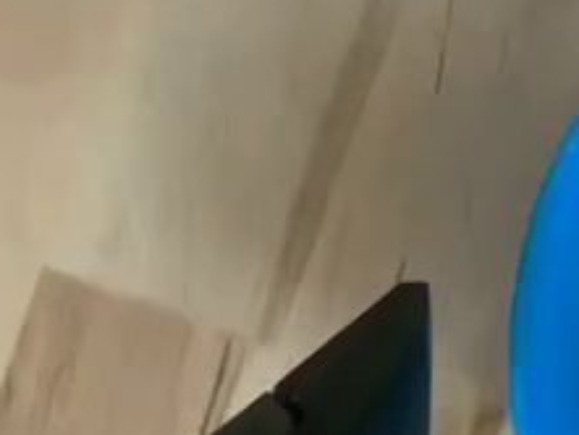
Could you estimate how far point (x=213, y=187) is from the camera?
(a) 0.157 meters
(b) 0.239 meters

(a)

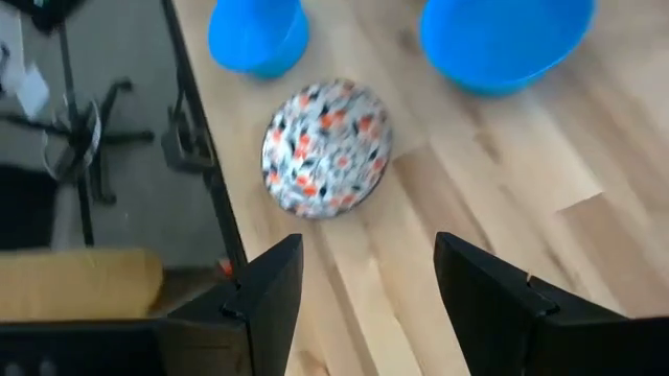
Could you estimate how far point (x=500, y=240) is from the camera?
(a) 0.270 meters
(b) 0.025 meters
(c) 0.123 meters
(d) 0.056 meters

(a)

